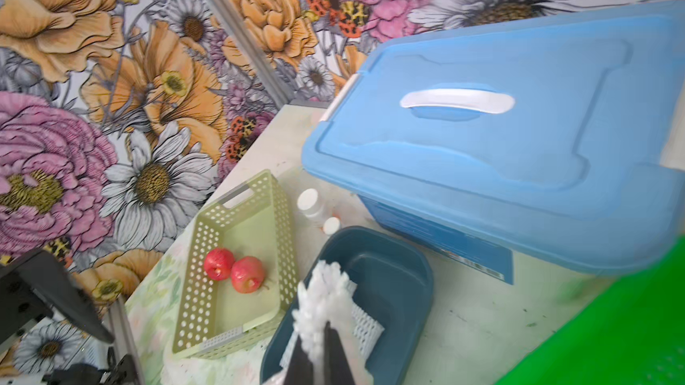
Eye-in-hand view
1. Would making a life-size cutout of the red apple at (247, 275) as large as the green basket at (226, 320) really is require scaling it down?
No
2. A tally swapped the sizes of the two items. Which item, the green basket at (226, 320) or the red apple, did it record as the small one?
The green basket
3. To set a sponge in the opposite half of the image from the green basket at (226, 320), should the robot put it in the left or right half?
Right
